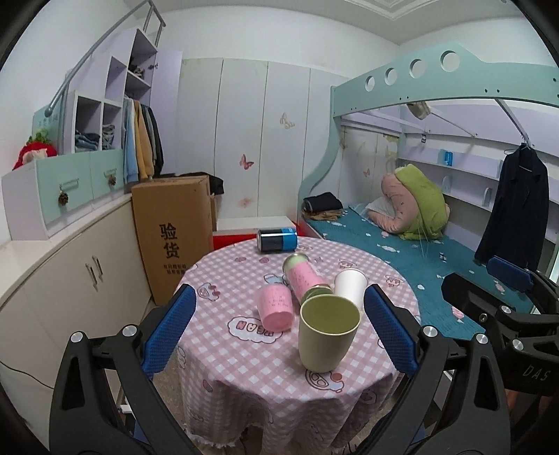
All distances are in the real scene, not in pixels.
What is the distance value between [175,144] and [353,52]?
6.588 ft

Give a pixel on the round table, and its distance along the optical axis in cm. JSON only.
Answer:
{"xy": [244, 371], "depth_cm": 25.8}

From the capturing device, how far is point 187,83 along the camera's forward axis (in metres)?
1.420

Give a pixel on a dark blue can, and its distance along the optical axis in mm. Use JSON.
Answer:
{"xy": [276, 239], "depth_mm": 610}

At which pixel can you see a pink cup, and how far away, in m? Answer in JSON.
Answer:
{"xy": [275, 307], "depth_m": 0.331}

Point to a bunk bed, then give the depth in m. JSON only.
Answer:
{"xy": [436, 245], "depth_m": 1.361}

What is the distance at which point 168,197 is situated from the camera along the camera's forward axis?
1050 mm

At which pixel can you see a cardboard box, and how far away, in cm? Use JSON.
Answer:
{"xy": [173, 231], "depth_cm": 112.6}

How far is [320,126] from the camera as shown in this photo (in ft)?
5.983

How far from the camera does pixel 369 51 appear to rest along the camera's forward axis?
1636 millimetres

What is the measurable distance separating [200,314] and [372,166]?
218.0 cm

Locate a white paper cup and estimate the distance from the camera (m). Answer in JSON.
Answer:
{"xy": [350, 285], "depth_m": 0.380}

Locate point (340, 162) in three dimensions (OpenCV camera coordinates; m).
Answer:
(0.584, -0.609, 1.976)

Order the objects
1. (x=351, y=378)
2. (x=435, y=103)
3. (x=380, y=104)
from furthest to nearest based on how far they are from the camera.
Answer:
1. (x=435, y=103)
2. (x=380, y=104)
3. (x=351, y=378)

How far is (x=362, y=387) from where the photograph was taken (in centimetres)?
22.5

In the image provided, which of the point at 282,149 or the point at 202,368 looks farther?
the point at 282,149

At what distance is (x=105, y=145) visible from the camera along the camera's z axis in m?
0.863

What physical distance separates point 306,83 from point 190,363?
2092mm

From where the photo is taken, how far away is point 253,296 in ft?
1.438

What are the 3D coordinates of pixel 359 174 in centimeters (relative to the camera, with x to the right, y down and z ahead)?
(81.4, -51.7, 206.3)

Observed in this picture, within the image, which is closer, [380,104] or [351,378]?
[351,378]

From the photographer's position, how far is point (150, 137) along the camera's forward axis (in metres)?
1.262

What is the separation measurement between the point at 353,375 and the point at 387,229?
5.084 feet
